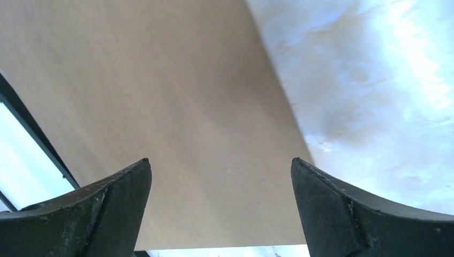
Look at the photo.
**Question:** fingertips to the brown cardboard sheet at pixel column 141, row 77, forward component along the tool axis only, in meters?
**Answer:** 0.089 meters.

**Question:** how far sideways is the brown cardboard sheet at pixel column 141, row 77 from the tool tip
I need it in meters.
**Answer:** 0.073 meters to the left.

